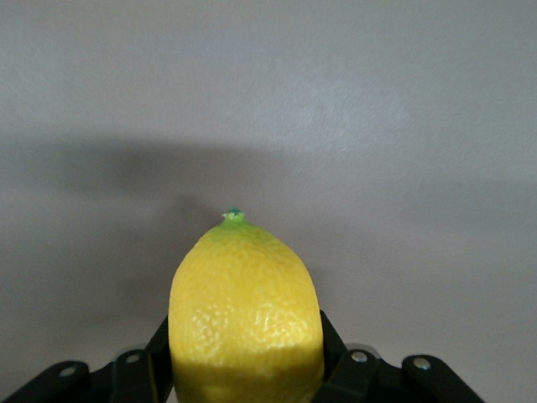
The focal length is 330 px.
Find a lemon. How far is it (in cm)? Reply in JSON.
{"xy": [245, 331], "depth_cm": 10.2}
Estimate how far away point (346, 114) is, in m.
0.192
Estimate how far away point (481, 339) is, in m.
0.227
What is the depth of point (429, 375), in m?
0.098
